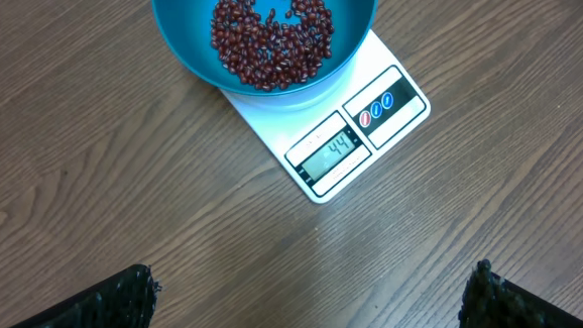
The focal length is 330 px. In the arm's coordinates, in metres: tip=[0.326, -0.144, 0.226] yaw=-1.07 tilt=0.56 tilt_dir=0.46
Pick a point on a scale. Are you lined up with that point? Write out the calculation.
Scale: at (330, 126)
Going straight down, the gripper lands at: (307, 227)
Gap right in the image: about 0.020 m
Gap up in the image: about 0.096 m
Image right, in the arm's axes = (cos(yaw), sin(yaw)) = (cos(-1.07), sin(-1.07)) = (0.480, -0.877)
Image up, in the arm's axes = (-sin(yaw), cos(yaw)) = (0.877, 0.480)
Move = gap right * image right + gap up * image up = 0.020 * (0.480, -0.877) + 0.096 * (0.877, 0.480) = (0.094, 0.029) m
Target = tip + move = (0.326, -0.144) + (0.094, 0.029) = (0.420, -0.115) m
Distance to move = sqrt(0.094^2 + 0.029^2) = 0.098 m
Lined up (within 0.02 m)? 0.098 >= 0.02, so no
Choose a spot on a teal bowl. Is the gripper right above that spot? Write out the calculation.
Teal bowl: at (183, 2)
Going straight down, the gripper lands at: (307, 227)
Gap right in the image: about -0.105 m
Gap up in the image: about 0.187 m
Image right, in the arm's axes = (cos(yaw), sin(yaw)) = (cos(-1.07), sin(-1.07)) = (0.480, -0.877)
Image up, in the arm's axes = (-sin(yaw), cos(yaw)) = (0.877, 0.480)
Move = gap right * image right + gap up * image up = -0.105 * (0.480, -0.877) + 0.187 * (0.877, 0.480) = (0.114, 0.182) m
Target = tip + move = (0.326, -0.144) + (0.114, 0.182) = (0.440, 0.038) m
Distance to move = sqrt(0.114^2 + 0.182^2) = 0.215 m
Lined up (within 0.02 m)? 0.215 >= 0.02, so no
